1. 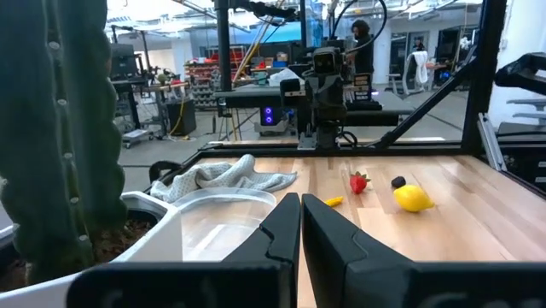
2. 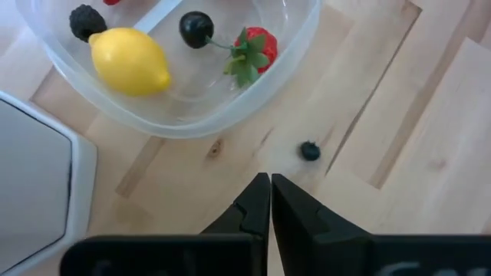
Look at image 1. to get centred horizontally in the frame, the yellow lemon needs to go left.
